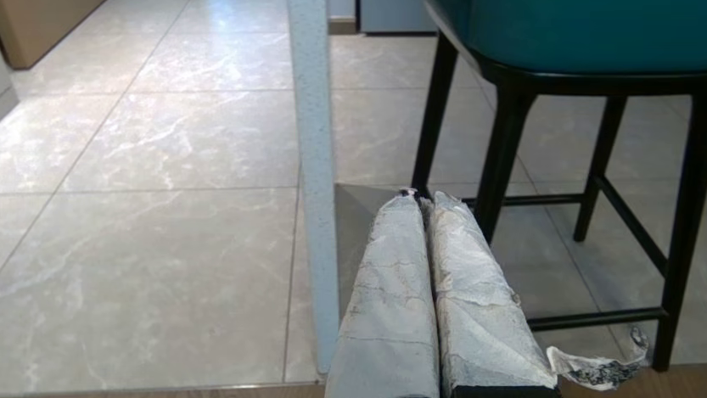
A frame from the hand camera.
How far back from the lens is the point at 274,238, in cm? Approx. 123.8 centimeters.
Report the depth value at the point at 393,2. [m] Approx. 2.247 meters.
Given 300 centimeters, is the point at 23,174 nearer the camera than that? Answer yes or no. Yes.
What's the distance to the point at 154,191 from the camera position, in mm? Approx. 1392 millimeters.
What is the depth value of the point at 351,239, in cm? Approx. 122.7 centimeters.
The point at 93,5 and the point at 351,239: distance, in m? Approx. 2.058 meters.
